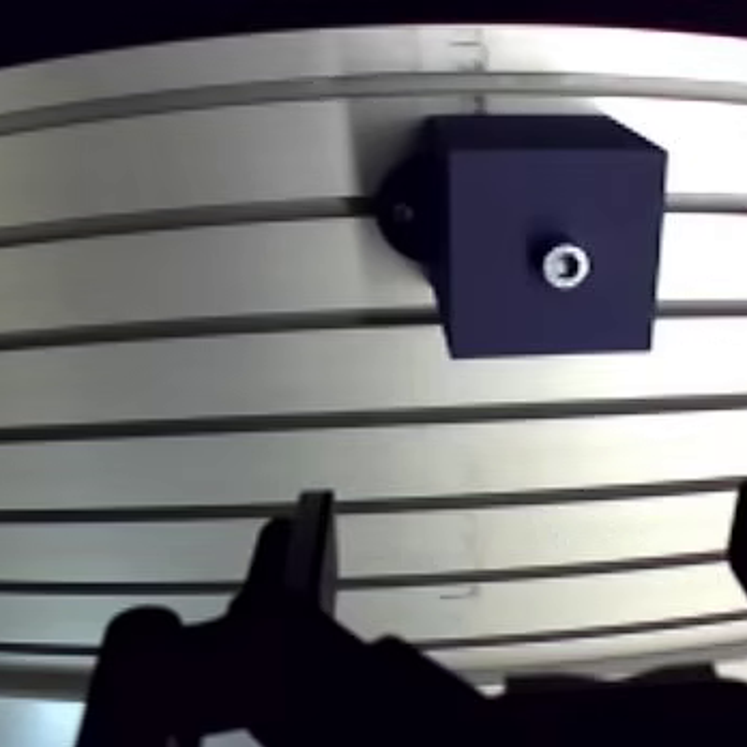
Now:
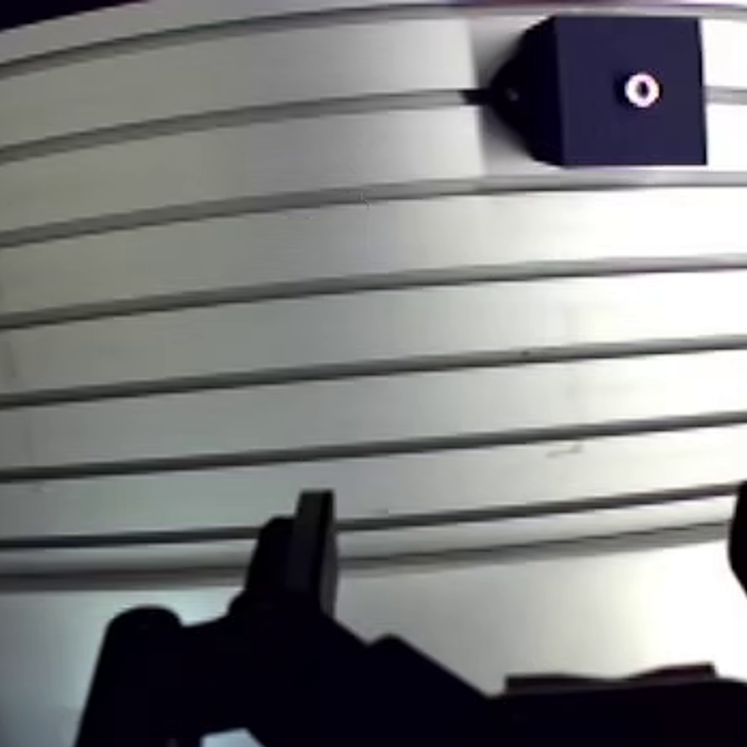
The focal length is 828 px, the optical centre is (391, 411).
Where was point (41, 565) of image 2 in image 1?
out of view
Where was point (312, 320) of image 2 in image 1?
[166, 461]
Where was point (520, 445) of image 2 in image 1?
[410, 587]
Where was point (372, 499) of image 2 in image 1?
hidden
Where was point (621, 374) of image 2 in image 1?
[532, 521]
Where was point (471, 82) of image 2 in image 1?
[351, 187]
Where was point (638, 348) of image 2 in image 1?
[555, 493]
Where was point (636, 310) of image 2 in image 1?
[555, 456]
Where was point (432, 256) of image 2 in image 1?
[303, 397]
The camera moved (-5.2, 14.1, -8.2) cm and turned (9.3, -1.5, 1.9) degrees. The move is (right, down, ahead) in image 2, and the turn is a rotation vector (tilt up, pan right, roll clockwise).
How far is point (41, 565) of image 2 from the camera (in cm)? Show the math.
In image 1: out of view, so can't triangulate
Depth by eye ≈ 51.5 cm
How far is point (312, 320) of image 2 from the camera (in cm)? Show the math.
In image 1: (166, 461)
Lens distortion: small
Without the rotation = (166, 461) rotated by (-9.3, 1.5, -1.9) degrees = (188, 605)
Shift in y = 605 − 320 = 285 px
Pixels from centre = 605 − 411 = 194 px
Depth = (focal length × move down − pixels from centre × move ahead) / shift = (828 × 14.1 − 194 × (-8.2)) / 285 = (11674.8 − (-1590.8)) / 285 = 13265.6 / 285 = 46.5 cm
